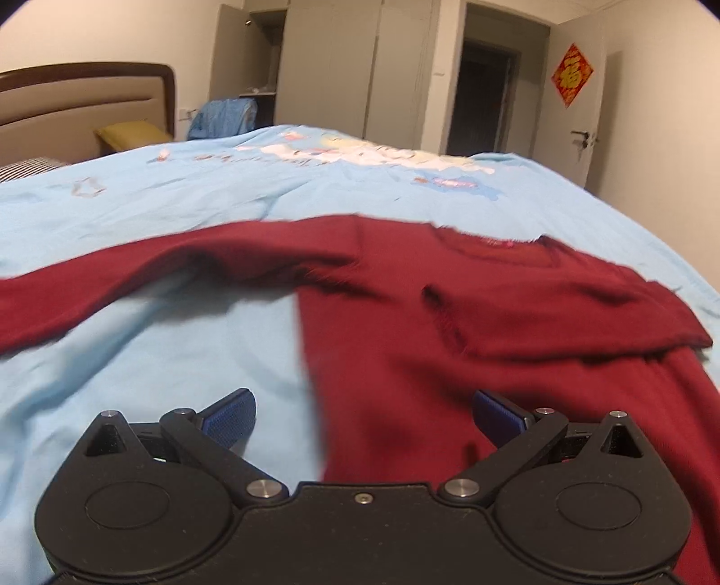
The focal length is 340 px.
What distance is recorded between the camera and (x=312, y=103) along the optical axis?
2.511m

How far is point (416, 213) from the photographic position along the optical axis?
0.519m

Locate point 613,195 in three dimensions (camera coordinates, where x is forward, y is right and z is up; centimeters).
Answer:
(188.4, 182.1, 83.4)

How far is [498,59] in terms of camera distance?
3249 millimetres

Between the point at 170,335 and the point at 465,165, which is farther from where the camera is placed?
the point at 465,165

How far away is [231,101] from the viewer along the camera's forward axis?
2.182 metres

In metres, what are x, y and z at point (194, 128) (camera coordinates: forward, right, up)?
(2.167, -1.374, 1.445)

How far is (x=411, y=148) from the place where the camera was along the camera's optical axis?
2650mm

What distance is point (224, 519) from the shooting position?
0.169ft

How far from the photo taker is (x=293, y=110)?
255.8 centimetres

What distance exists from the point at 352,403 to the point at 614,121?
2897 mm

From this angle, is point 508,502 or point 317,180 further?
point 317,180

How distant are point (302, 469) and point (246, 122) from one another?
9.065ft

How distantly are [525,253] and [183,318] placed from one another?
396 mm

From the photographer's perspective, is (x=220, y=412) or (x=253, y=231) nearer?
(x=220, y=412)

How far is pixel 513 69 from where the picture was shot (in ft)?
10.104

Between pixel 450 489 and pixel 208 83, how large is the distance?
3.127 meters

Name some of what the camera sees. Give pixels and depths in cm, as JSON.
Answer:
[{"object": "light blue printed bedcover", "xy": [180, 360], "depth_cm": 17.6}]
